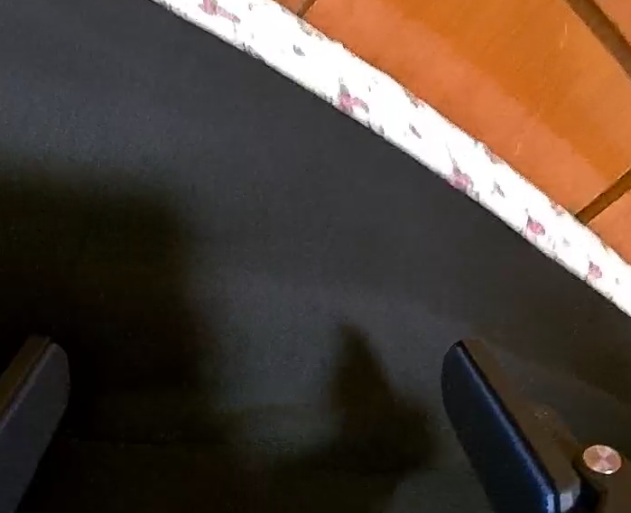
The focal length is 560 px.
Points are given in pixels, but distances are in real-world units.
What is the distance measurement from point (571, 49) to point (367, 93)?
210 millimetres

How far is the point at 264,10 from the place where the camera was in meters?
0.313

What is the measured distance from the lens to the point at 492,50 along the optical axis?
0.409 meters

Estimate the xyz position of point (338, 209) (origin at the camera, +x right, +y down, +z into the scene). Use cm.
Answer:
(0.9, -1.8, 21.5)

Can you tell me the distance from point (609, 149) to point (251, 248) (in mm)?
448

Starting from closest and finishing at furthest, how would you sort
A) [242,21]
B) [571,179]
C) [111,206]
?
[111,206]
[242,21]
[571,179]

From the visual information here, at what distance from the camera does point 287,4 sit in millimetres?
377

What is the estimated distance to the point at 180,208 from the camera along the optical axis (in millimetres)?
171

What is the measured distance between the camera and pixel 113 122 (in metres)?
0.171

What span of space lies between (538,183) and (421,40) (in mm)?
199

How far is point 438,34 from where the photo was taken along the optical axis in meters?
0.400

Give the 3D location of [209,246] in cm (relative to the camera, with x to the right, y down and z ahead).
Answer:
(-3.3, -0.3, 17.0)

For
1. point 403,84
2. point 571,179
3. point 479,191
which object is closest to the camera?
point 479,191

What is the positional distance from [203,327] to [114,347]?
0.028 metres

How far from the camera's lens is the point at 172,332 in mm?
148

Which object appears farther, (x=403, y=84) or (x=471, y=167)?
(x=403, y=84)

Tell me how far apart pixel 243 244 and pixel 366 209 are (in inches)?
2.65

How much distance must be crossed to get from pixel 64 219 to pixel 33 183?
14mm

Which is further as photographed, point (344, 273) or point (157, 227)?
point (344, 273)

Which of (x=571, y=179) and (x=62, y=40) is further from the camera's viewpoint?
(x=571, y=179)

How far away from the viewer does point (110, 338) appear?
135mm

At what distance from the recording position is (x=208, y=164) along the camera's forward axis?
0.613 ft

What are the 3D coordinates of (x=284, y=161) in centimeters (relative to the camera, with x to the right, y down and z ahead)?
(-1.2, -3.7, 21.1)
